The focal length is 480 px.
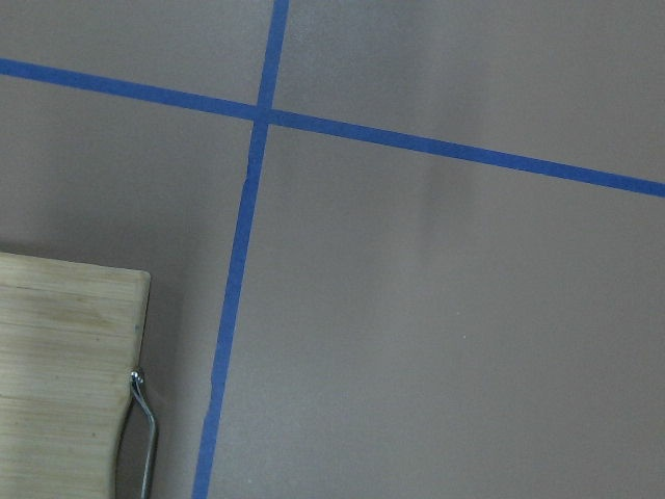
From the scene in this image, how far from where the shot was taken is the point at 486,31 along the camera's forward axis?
345 millimetres

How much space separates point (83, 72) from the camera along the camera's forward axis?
0.314 m

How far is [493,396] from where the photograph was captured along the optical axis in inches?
13.64

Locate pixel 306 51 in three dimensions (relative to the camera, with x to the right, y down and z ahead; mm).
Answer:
(-19, -135, 330)

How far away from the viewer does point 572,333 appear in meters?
0.353

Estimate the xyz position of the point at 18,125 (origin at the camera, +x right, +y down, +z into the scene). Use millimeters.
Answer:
(-204, -79, 309)

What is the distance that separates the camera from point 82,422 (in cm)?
29.8

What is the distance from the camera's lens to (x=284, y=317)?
329mm

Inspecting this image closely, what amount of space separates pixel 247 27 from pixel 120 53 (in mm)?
86

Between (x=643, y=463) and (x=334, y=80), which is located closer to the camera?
(x=334, y=80)

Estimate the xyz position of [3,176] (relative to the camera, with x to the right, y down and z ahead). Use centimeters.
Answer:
(-21.2, -4.6, 30.8)

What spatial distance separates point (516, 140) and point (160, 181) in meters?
0.252

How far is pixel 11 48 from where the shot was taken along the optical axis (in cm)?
30.8

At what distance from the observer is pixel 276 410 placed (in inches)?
12.95

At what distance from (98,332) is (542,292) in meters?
0.304

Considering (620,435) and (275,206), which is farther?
(620,435)

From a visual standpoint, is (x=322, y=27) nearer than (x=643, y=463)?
Yes

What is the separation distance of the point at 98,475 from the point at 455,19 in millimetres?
387

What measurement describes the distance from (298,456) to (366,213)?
0.174m

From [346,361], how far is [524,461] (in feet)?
0.496

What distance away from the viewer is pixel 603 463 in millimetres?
356
